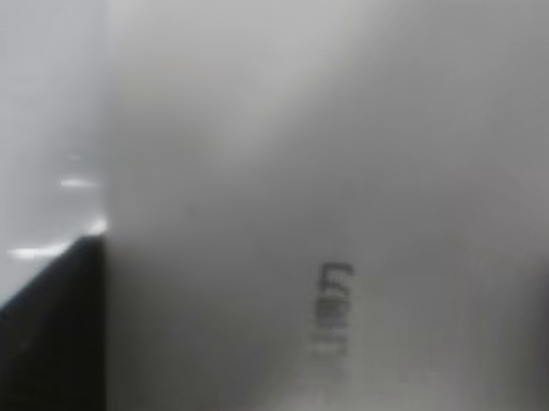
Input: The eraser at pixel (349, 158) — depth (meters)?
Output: approx. 0.104 metres
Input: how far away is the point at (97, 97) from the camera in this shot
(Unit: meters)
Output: approx. 0.146 metres
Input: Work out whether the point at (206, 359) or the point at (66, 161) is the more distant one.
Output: the point at (66, 161)
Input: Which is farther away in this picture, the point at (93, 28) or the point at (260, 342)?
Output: the point at (93, 28)
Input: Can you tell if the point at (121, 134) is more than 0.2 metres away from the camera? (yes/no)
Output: no
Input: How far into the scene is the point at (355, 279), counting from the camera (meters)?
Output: approx. 0.107 metres
